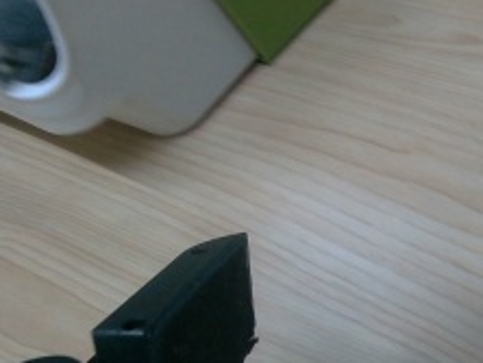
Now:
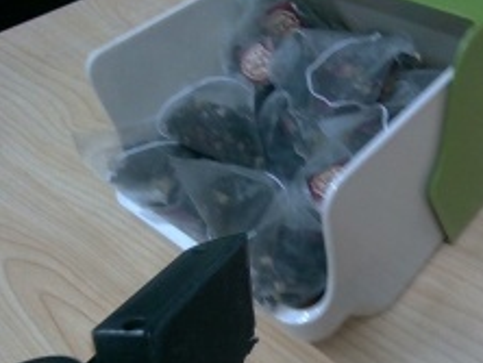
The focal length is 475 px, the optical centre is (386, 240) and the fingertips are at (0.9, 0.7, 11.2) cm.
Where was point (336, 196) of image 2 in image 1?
out of view
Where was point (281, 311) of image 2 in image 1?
[12, 87]
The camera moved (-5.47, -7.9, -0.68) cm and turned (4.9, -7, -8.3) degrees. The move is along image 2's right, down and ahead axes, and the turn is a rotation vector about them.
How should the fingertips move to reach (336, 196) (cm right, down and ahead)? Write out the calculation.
Match in image 1: out of view, so can't triangulate
Estimated depth: about 14.3 cm
Right of the camera = (x - centre x) * depth / focal length = (336 - 386) * 14.3 / 475 = -1.5 cm
Down from the camera = (y - centre y) * depth / focal length = (196 - 240) * 14.3 / 475 = -1.3 cm
From the fingertips = (right, down, depth) - fingertips = (-1.5, -1.3, 14.3) - (0.9, 0.7, 11.2) = (-2.4, -2.0, 3.1) cm
Between the fingers? no
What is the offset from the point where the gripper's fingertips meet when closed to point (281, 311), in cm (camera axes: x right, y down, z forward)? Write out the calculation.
Match in image 1: (12, 87)
Lens distortion: small
With the camera's turn undone = (12, 87) rotated by (-4.9, 7, 8.3) degrees = (126, 98)
Shift in y = 98 - 311 = -213 px
Pixels from centre = 98 - 240 = -142 px
Depth = (focal length * move down - pixels from centre * move ahead) / shift = (475 * (-7.9) - (-142) * (-0.68)) / (-213) = (-3752.5 - 96.56) / (-213) = -3849.06 / (-213) = 18.1 cm
Right of the camera = (x - centre x) * depth / focal length = (281 - 386) * 18.1 / 475 = -4.0 cm
Down from the camera = (y - centre y) * depth / focal length = (311 - 240) * 18.1 / 475 = 2.7 cm
From the fingertips = (right, down, depth) - fingertips = (-4.0, 2.7, 18.1) - (0.9, 0.7, 11.2) = (-4.9, 2.0, 6.9) cm
Between the fingers? no
